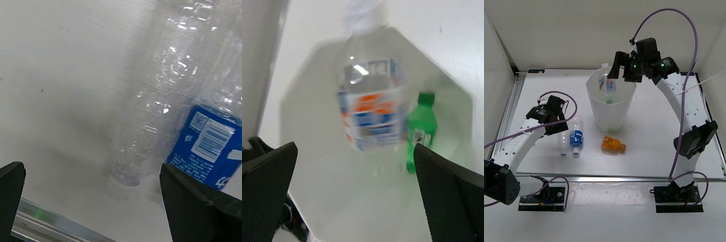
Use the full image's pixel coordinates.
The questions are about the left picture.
<question>How far in front of the end effector tip, along its axis, is the metal rail located at (92, 235) (centimeters)?</question>
<answer>In the gripper's forward direction, the gap from the tips to the metal rail located at (92, 235) measures 2.6 centimetres.</answer>
